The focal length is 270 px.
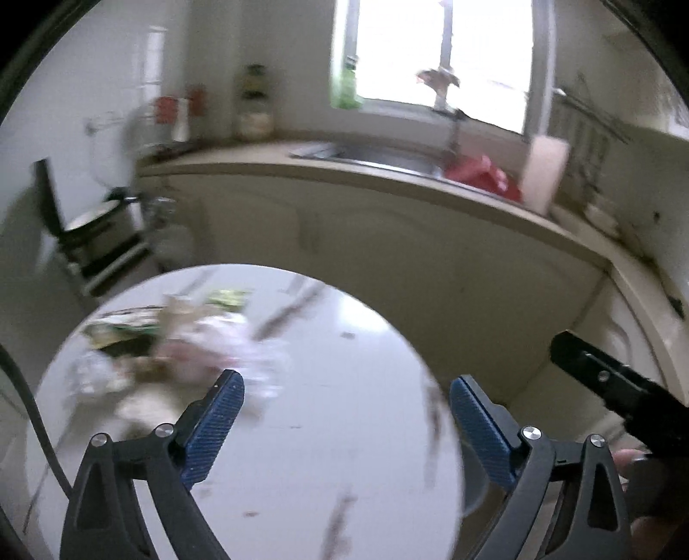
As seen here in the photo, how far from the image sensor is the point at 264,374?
30.0 centimetres

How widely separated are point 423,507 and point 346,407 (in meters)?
0.133

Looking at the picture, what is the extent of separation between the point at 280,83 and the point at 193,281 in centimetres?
111.6

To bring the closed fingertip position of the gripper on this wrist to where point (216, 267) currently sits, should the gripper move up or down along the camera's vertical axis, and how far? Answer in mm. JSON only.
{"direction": "up", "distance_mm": 88}

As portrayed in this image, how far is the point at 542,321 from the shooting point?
67.4 cm

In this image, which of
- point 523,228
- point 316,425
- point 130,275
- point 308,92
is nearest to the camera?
point 316,425

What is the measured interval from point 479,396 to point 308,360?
24.9 centimetres

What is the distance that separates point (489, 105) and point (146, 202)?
1.399m

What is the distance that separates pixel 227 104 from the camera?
3.152 feet

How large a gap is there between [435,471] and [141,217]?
3.344 ft

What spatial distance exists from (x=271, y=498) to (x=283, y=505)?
0.040 feet

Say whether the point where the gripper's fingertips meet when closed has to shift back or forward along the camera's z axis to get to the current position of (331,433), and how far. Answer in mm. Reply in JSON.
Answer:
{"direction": "forward", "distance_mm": 120}

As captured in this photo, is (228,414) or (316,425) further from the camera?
(316,425)

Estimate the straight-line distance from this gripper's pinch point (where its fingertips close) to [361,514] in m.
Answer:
0.165

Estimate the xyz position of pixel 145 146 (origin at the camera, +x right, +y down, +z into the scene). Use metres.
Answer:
(-0.852, -0.654, 0.833)

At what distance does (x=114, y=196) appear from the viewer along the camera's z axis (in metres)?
0.670

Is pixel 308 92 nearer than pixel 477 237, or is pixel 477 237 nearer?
pixel 477 237

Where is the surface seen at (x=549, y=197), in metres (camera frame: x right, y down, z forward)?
(0.577, -0.278, 0.577)

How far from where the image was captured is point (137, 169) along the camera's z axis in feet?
2.790

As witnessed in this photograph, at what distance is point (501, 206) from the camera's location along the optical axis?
22.64 inches

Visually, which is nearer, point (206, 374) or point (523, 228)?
point (206, 374)

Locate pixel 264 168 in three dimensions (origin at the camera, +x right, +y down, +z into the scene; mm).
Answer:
(-218, -361, 698)

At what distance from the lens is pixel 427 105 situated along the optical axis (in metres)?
0.970

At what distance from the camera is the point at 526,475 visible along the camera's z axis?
51mm

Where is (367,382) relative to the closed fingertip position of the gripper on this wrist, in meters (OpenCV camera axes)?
(0.028, 0.060, 0.170)

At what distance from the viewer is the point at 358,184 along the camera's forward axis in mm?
647

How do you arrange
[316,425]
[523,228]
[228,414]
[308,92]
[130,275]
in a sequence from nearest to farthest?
[228,414] → [316,425] → [523,228] → [130,275] → [308,92]
